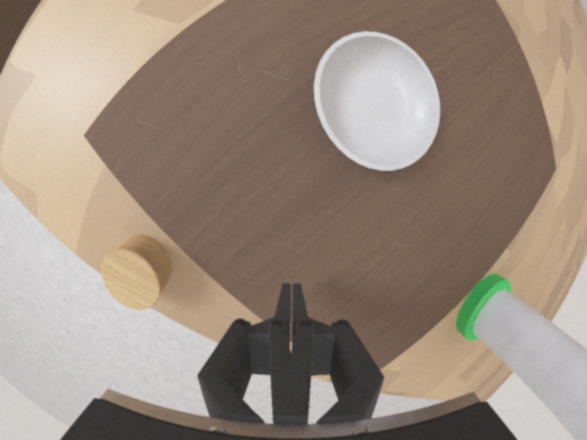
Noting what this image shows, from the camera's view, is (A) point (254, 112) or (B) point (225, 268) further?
(B) point (225, 268)

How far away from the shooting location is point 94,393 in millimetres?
1316

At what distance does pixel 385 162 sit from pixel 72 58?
0.241 meters

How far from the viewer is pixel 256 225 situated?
15.9 cm

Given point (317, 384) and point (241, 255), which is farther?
point (317, 384)

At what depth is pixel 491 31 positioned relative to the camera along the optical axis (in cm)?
14.0

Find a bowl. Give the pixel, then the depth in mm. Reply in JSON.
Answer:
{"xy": [377, 100], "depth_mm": 144}

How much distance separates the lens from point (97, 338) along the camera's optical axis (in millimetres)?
1167

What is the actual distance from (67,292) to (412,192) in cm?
182.7

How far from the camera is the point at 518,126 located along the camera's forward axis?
17.4 centimetres

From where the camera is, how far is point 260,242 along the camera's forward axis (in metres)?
0.163

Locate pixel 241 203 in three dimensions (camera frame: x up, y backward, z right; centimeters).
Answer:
(1.1, -15.3, -3.3)

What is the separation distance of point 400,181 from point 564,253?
1.673 ft

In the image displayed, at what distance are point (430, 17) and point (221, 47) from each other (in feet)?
0.556

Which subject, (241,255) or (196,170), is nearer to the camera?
(196,170)

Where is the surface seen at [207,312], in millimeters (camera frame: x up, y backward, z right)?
(-72, -174, -67)

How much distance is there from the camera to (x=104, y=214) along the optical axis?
140 mm

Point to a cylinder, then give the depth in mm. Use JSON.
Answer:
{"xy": [137, 271], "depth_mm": 126}

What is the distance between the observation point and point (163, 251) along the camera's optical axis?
15.0cm
